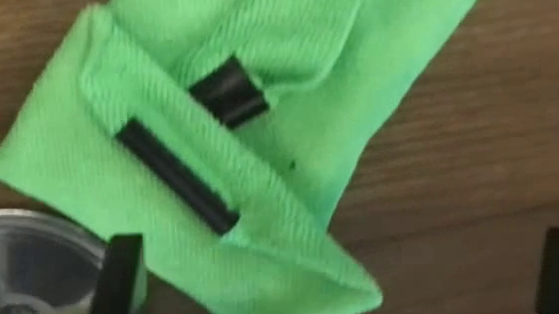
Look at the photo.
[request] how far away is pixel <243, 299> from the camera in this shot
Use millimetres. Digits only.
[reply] 247
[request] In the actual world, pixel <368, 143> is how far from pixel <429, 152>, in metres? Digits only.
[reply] 0.023
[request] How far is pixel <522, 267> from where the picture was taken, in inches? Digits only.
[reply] 11.5
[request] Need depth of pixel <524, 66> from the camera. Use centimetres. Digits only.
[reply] 26.2
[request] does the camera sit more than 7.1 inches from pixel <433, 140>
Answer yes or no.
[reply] yes
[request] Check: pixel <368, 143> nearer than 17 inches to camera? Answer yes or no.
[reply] yes
